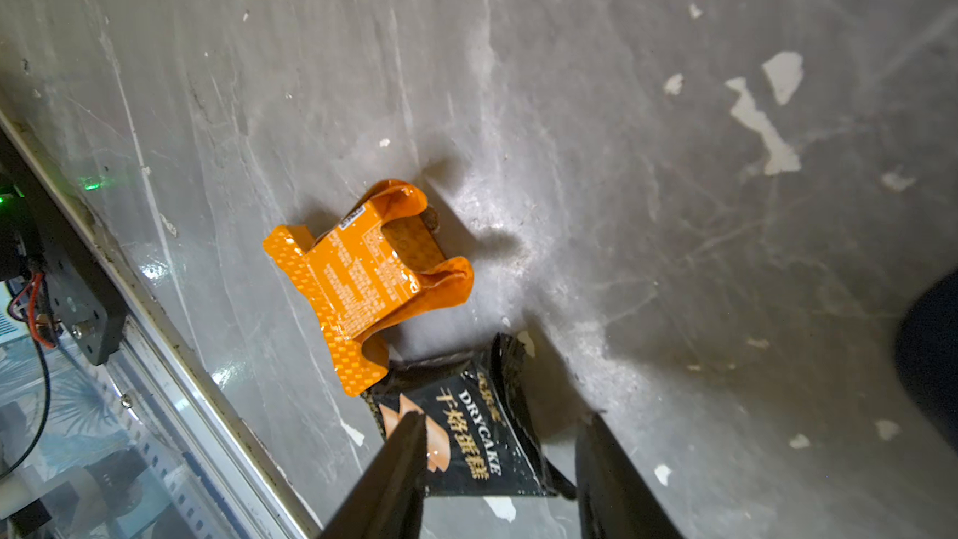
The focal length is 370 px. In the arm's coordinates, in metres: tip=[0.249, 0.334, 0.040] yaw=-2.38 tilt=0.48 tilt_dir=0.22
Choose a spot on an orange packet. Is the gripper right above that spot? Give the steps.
Orange packet: at (361, 272)
Spot straight below the gripper: (524, 371)
Gap right in the picture ≈ -0.053 m
Gap up in the picture ≈ 0.027 m
Picture right, in the arm's axes = (cos(yaw), sin(yaw)) = (cos(-2.38), sin(-2.38)) = (-0.724, -0.690)
Picture up, in the arm's axes = (-sin(yaw), cos(yaw)) = (0.690, -0.724)
Move = gap right * picture right + gap up * picture up = -0.053 * (-0.724, -0.690) + 0.027 * (0.690, -0.724) = (0.057, 0.017) m
New position = tip + move = (0.249, 0.334) + (0.057, 0.017) = (0.306, 0.351) m
Distance to move = sqrt(0.057^2 + 0.017^2) = 0.059 m
Lined up (within 0.02 m)? 0.059 >= 0.02, so no
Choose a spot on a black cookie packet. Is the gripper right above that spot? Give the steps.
Black cookie packet: at (472, 434)
Spot straight below the gripper: (524, 371)
Gap right in the picture ≈ -0.014 m
Gap up in the picture ≈ -0.019 m
Picture right, in the arm's axes = (cos(yaw), sin(yaw)) = (cos(-2.38), sin(-2.38)) = (-0.724, -0.690)
Picture up, in the arm's axes = (-sin(yaw), cos(yaw)) = (0.690, -0.724)
Move = gap right * picture right + gap up * picture up = -0.014 * (-0.724, -0.690) + (-0.019) * (0.690, -0.724) = (-0.003, 0.023) m
New position = tip + move = (0.249, 0.334) + (-0.003, 0.023) = (0.246, 0.357) m
Distance to move = sqrt((-0.003)^2 + 0.023^2) = 0.023 m
Lined up (within 0.02 m)? 0.023 >= 0.02, so no
